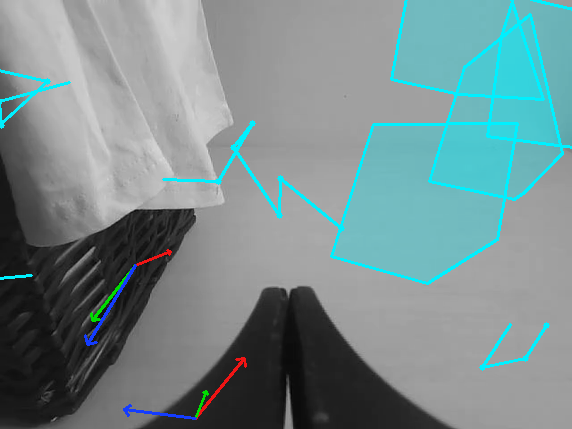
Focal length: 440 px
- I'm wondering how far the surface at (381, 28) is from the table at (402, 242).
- 0.317 meters
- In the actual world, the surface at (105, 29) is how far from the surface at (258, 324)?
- 0.198 meters
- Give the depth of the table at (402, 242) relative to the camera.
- 0.470 meters
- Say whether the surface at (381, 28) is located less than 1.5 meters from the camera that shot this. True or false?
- true
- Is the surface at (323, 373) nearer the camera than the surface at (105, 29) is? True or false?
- true
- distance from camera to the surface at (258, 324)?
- 0.094 meters
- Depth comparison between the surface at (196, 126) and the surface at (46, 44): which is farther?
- the surface at (196, 126)
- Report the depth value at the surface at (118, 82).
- 0.219 meters
